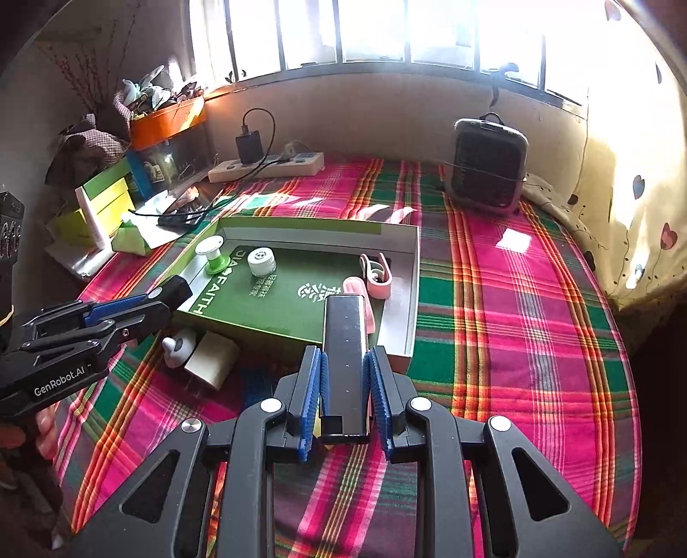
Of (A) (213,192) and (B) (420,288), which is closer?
(B) (420,288)

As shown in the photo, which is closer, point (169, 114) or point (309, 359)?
point (309, 359)

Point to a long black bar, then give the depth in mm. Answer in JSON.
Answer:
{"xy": [345, 343], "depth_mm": 126}

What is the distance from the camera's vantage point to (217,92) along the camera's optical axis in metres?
0.504

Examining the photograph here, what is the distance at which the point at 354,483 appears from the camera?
13.1 centimetres

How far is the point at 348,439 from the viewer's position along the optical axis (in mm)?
100

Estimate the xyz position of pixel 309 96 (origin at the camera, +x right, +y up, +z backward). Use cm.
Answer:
(-7.0, 42.1, -46.6)

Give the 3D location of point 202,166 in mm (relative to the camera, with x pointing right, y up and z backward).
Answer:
(-395, 346, -621)

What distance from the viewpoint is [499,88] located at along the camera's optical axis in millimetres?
327

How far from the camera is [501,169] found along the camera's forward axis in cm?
28.5

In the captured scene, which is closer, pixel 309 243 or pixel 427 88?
pixel 309 243

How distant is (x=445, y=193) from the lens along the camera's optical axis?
0.390m

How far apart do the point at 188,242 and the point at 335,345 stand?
31.9 cm

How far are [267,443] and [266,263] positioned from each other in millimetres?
212

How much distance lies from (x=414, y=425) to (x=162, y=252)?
1.313ft

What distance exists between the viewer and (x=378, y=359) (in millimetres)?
108

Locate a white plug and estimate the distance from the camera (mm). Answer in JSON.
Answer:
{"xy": [213, 361], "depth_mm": 179}

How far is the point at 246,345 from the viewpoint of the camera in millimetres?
198

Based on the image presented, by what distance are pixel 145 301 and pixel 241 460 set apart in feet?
0.517
